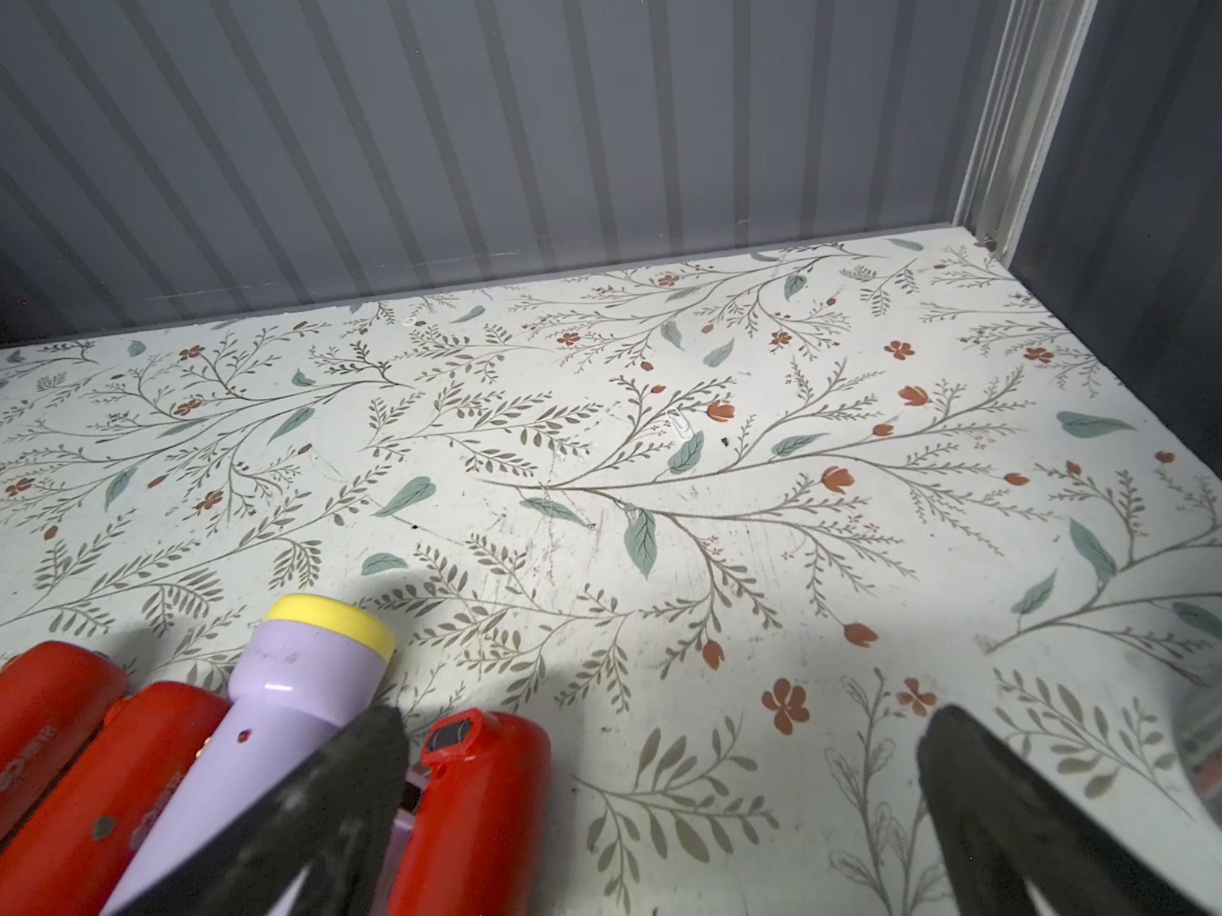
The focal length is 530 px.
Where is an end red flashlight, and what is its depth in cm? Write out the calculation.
Location: (476, 797)
Opposite edges: (418, 808), (541, 834)
Apparent size = √((541 − 418)² + (834 − 808)²) = 126 px
Real size ≈ 3.7 cm
Distance = focal length × real size / apparent size = 530 × 3.7 / 126 = 15.6 cm
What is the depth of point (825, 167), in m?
0.401
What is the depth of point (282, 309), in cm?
43.4
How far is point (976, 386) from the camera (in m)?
0.297
